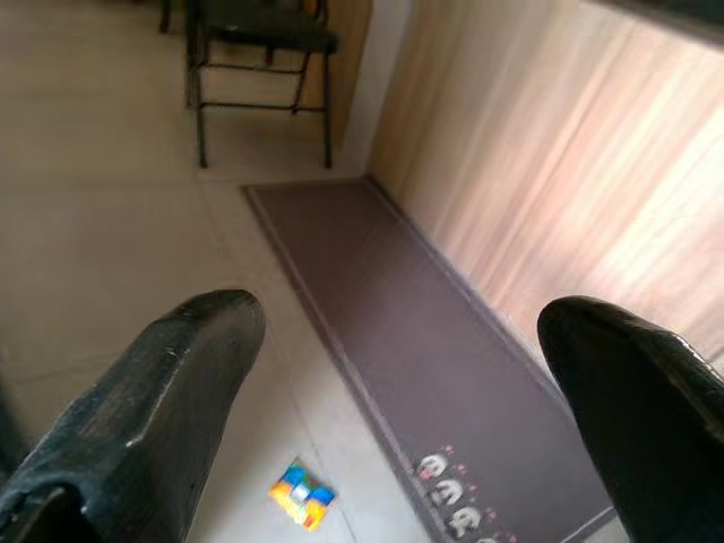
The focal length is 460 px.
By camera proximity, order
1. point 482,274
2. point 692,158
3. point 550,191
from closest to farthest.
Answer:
1. point 692,158
2. point 550,191
3. point 482,274

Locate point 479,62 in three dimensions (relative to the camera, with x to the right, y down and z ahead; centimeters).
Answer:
(26.6, -45.7, 102.1)

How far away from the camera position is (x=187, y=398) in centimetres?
6.7

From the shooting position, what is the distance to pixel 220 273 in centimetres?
109.3

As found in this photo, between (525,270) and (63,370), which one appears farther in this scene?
(525,270)

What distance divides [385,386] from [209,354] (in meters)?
0.913

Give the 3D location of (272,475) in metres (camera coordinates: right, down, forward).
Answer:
(-0.152, 0.360, 0.786)

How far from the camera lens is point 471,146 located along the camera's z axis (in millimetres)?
1095

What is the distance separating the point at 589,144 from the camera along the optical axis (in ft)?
2.745

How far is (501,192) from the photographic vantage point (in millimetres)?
1035

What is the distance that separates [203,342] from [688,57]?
0.878 metres

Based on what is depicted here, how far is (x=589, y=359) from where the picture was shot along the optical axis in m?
0.084

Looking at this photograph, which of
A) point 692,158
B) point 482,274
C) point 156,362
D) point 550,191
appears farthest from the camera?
point 482,274

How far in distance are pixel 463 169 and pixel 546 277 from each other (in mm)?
343

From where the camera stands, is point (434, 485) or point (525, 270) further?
point (525, 270)

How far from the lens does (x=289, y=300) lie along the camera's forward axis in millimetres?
1079

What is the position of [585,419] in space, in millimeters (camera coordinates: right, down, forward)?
(43, 29, 87)

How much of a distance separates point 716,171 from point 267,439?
853 millimetres

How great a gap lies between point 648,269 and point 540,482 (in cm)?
44.6

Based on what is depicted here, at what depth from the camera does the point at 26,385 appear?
2.663 ft

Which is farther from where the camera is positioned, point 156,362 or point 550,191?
point 550,191

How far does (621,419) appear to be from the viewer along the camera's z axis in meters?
0.075

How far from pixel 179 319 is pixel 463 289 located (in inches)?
46.62
